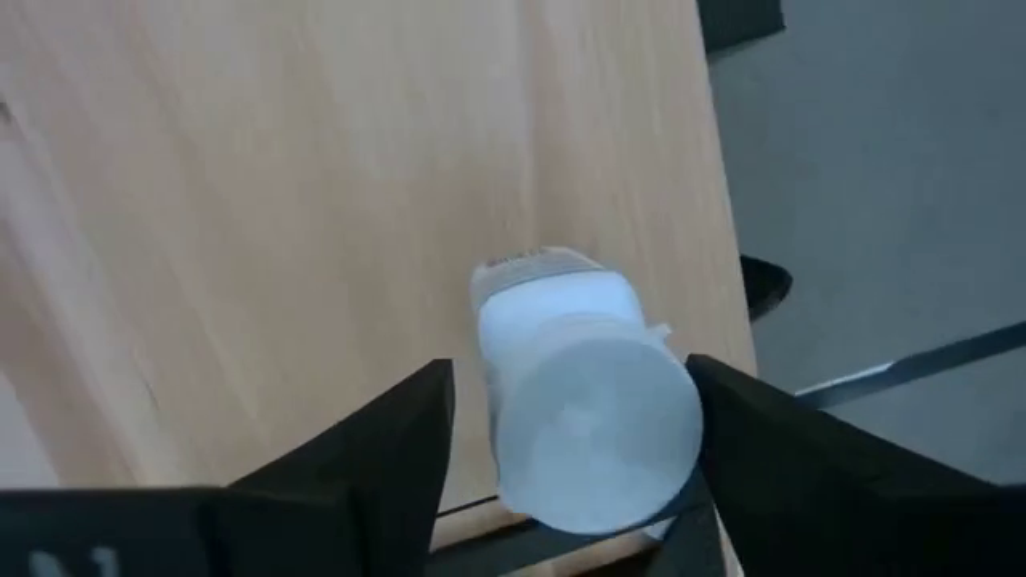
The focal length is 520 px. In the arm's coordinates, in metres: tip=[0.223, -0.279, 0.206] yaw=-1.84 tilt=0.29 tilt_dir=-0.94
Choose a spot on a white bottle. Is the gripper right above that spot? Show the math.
White bottle: at (581, 412)
Where the gripper would land: (571, 380)
Error right in the image ≈ -0.004 m
Error up in the image ≈ 0.001 m
Image right, in the arm's axes = (cos(yaw), sin(yaw)) = (cos(-1.84), sin(-1.84)) = (-0.266, -0.964)
Image up, in the arm's axes = (-sin(yaw), cos(yaw)) = (0.964, -0.266)
Move = error right · image right + error up · image up = -0.004 · (-0.266, -0.964) + 0.001 · (0.964, -0.266) = (0.002, 0.004) m
New position = tip + move = (0.223, -0.279) + (0.002, 0.004) = (0.225, -0.275) m
Distance to move = √(0.002² + 0.004²) = 0.004 m
Lined up (within 0.02 m)? 0.004 < 0.02, so yes
